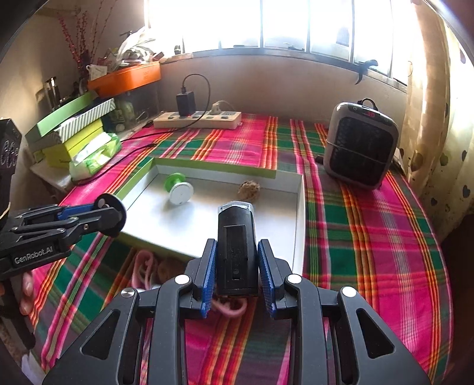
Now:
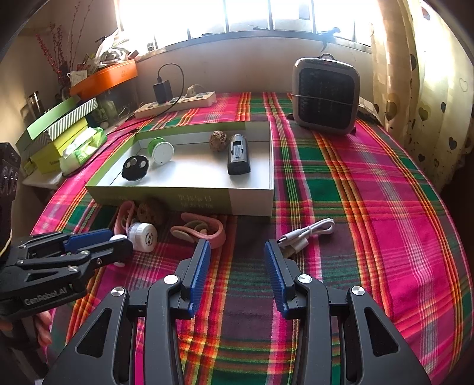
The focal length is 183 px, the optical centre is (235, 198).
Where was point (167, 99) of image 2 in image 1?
[190, 112]
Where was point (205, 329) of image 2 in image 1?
[220, 383]
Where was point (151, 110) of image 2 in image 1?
[171, 122]
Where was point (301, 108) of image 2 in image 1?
[334, 158]
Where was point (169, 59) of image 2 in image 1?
[196, 66]
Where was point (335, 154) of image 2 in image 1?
[359, 216]
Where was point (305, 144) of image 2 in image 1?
[331, 201]
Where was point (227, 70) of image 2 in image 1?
[256, 89]
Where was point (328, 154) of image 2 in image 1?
[353, 215]
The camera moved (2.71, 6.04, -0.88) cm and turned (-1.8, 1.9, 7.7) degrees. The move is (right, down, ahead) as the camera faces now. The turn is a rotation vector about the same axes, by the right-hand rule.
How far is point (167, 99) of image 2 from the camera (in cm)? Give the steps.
In image 1: (190, 112)
Lens distortion: too large to triangulate
Depth by eye ≈ 45.3 cm
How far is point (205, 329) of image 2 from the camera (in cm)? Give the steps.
In image 1: (220, 383)
Lens distortion: too large to triangulate
Depth by eye ≈ 10.7 cm
